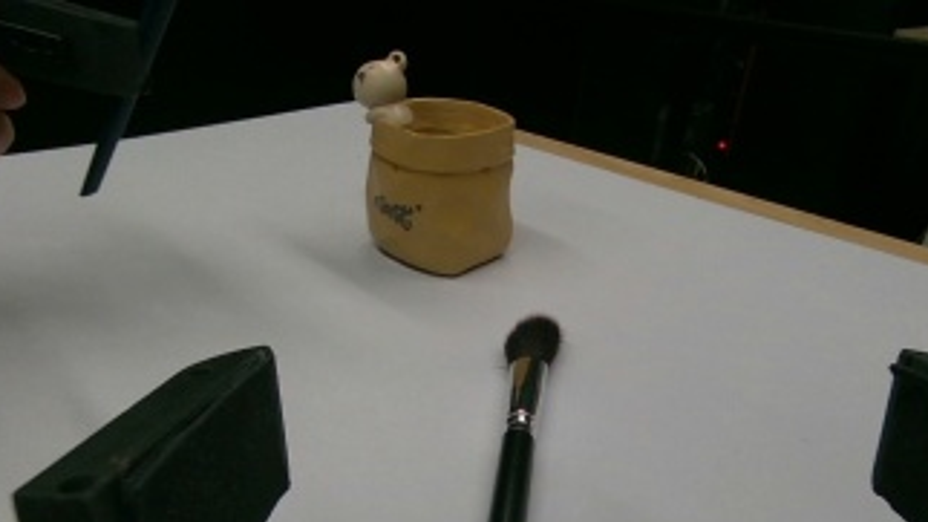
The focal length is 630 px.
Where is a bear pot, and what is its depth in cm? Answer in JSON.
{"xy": [439, 180], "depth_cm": 31.2}
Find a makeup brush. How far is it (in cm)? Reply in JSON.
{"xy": [514, 462], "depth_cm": 20.6}
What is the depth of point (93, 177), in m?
0.236
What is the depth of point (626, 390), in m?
0.263
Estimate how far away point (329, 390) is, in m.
0.253
